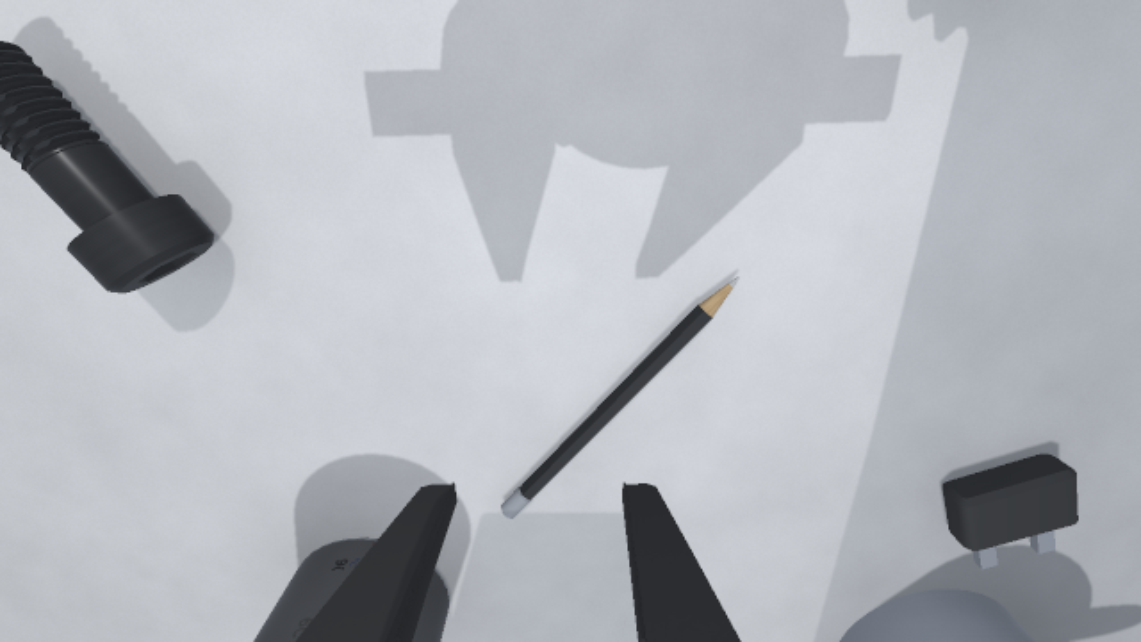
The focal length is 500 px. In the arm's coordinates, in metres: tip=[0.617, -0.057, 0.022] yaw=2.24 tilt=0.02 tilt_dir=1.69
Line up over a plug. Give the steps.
Plug: pixel (1011, 505)
Going straight down, the gripper lands at: (551, 348)
Offset right in the picture ≈ 0.167 m
Offset up in the picture ≈ -0.061 m
Picture right, in the arm's axes = (cos(yaw), sin(yaw)) = (cos(2.24), sin(2.24)) = (-0.620, 0.784)
Picture up, in the arm's axes = (-sin(yaw), cos(yaw)) = (-0.784, -0.620)
Move = offset right * picture right + offset up * picture up = 0.167 * (-0.620, 0.784) + (-0.061) * (-0.784, -0.620) = (-0.056, 0.169) m
Goal = tip + move = (0.617, -0.057) + (-0.056, 0.169) = (0.561, 0.112) m
Distance to move = sqrt((-0.056)^2 + 0.169^2) = 0.178 m
Lined up to begin with (within 0.02 m)? 0.178 >= 0.02, so no
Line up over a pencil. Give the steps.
Pencil: pixel (617, 400)
Going straight down, the gripper lands at: (551, 348)
Offset right in the picture ≈ 0.023 m
Offset up in the picture ≈ -0.017 m
Picture right, in the arm's axes = (cos(yaw), sin(yaw)) = (cos(2.24), sin(2.24)) = (-0.620, 0.784)
Picture up, in the arm's axes = (-sin(yaw), cos(yaw)) = (-0.784, -0.620)
Move = offset right * picture right + offset up * picture up = 0.023 * (-0.620, 0.784) + (-0.017) * (-0.784, -0.620) = (-0.001, 0.029) m
Goal = tip + move = (0.617, -0.057) + (-0.001, 0.029) = (0.616, -0.028) m
Distance to move = sqrt((-0.001)^2 + 0.029^2) = 0.029 m
Lined up to begin with (within 0.02 m)? 0.029 >= 0.02, so no
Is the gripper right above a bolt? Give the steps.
Bolt: pixel (93, 184)
Going straight down, the gripper lands at: (551, 348)
Offset right in the picture ≈ -0.120 m
Offset up in the picture ≈ 0.061 m
Picture right, in the arm's axes = (cos(yaw), sin(yaw)) = (cos(2.24), sin(2.24)) = (-0.620, 0.784)
Picture up, in the arm's axes = (-sin(yaw), cos(yaw)) = (-0.784, -0.620)
Move = offset right * picture right + offset up * picture up = -0.120 * (-0.620, 0.784) + 0.061 * (-0.784, -0.620) = (0.027, -0.132) m
Goal = tip + move = (0.617, -0.057) + (0.027, -0.132) = (0.644, -0.189) m
Distance to move = sqrt(0.027^2 + (-0.132)^2) = 0.135 m
Lined up (within 0.02 m)? 0.135 >= 0.02, so no
